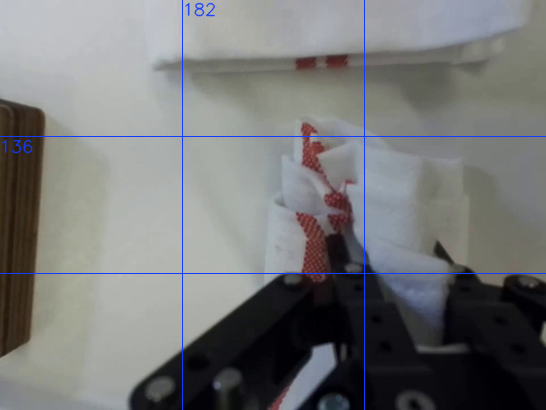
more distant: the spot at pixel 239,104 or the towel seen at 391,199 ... spot at pixel 239,104
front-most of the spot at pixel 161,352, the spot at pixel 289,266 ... spot at pixel 289,266
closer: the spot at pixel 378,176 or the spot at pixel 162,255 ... spot at pixel 378,176
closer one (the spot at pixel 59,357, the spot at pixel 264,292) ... spot at pixel 264,292
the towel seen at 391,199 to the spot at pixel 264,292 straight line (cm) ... 5.3
